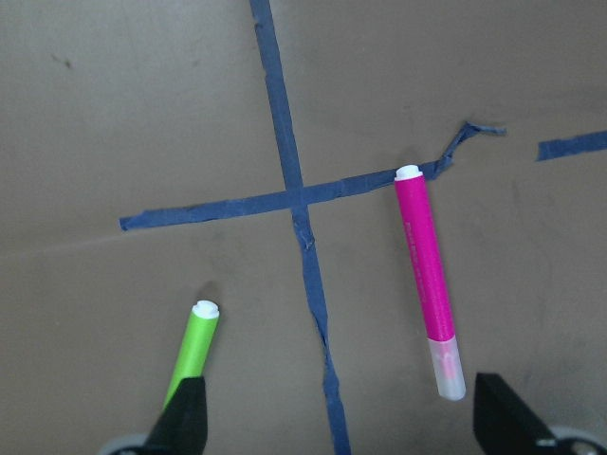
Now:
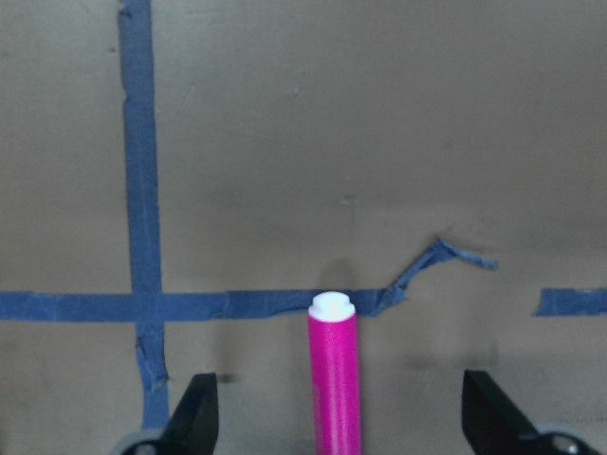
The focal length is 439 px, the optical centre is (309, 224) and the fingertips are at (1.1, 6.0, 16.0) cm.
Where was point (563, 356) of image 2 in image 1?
[561, 184]
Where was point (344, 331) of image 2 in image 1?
[419, 184]
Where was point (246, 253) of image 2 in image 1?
[349, 154]
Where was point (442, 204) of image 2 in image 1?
[464, 100]
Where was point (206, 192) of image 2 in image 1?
[320, 121]
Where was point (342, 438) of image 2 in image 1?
[430, 259]
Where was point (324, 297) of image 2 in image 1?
[403, 168]
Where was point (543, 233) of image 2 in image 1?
[533, 106]
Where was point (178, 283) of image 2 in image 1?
[313, 179]
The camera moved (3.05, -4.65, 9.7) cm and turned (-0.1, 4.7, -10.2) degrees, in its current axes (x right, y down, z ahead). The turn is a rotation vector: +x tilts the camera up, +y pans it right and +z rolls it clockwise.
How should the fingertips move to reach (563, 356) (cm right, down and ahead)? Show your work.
Same point in image 1: (561, 184)
Lens distortion: small
Corrected for the turn = (561, 184) rotated by (0.1, -4.7, 10.2) degrees = (518, 225)
Disparity in y = 225 - 356 = -131 px
Pixels from centre = 225 - 224 = 1 px
Depth = (focal length · move down - pixels from centre · move ahead) / disparity = (439 · (-4.65) - 1 · 9.7) / (-131) = (-2041.35 - 9.7) / (-131) = -2051.05 / (-131) = 15.7 cm
Right of the camera = (x - centre x) · depth / focal length = (563 - 309) · 15.7 / 439 = 9.1 cm
Down from the camera = (y - centre y) · depth / focal length = (356 - 224) · 15.7 / 439 = 4.7 cm
Offset = (right, down, depth) - fingertips = (9.1, 4.7, 15.7) - (1.1, 6.0, 16.0) = (8.0, -1.3, -0.3) cm
Would closing now pinch that exact spot? no
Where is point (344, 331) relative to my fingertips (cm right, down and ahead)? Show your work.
Same point in image 1: (419, 184)
Lens distortion: small
Corrected for the turn = (419, 184) rotated by (0.1, -4.7, 10.2) degrees = (387, 201)
Disparity in y = 201 - 331 = -130 px
Pixels from centre = 201 - 224 = -23 px
Depth = (focal length · move down - pixels from centre · move ahead) / disparity = (439 · (-4.65) - (-23) · 9.7) / (-130) = (-2041.35 - (-223.1)) / (-130) = -1818.25 / (-130) = 14.0 cm
Right of the camera = (x - centre x) · depth / focal length = (344 - 309) · 14.0 / 439 = 1.1 cm
Down from the camera = (y - centre y) · depth / focal length = (331 - 224) · 14.0 / 439 = 3.4 cm
Offset = (right, down, depth) - fingertips = (1.1, 3.4, 14.0) - (1.1, 6.0, 16.0) = (0.0, -2.6, -2.0) cm
Would closing now pinch that exact spot? no
